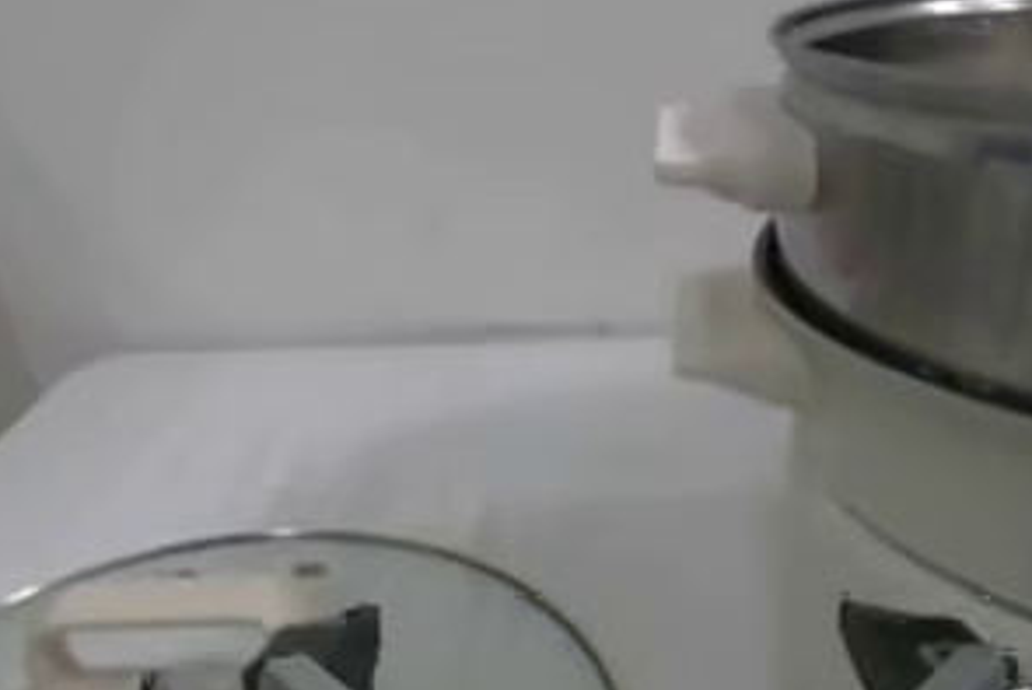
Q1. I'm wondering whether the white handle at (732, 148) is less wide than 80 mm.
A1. yes

